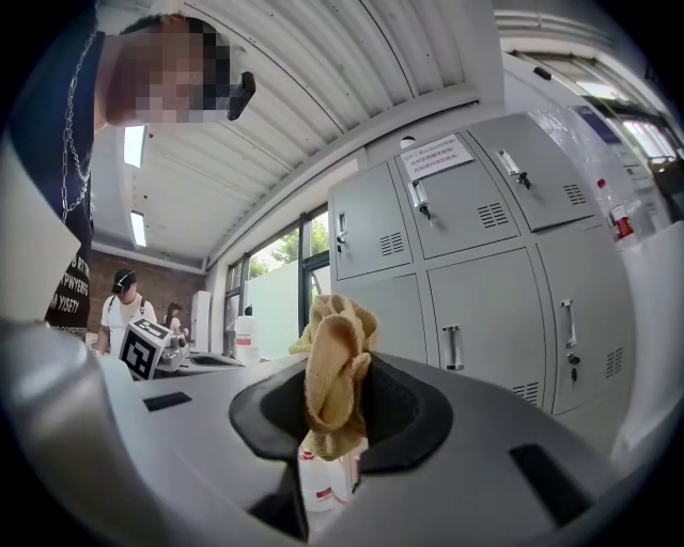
depth of the notice @ column 437, row 157
Answer in centimetres.
=> 42.8 centimeters.
Measure the straight-line distance from pixel column 355, row 140 to the notice @ column 437, row 157. Answer in centimetres.
=> 113.0 centimeters.
Work out how far pixel column 307, row 292 is from pixel column 375, row 303. Answer in centimetres.
=> 135.3 centimeters.
Looking at this photo, what's the depth of pixel column 422, row 170 in centimetres?
=> 45.3 centimeters.
Estimate how far from the lens pixel column 275, row 162 is. Answer in centimetres.
=> 155.0 centimeters.
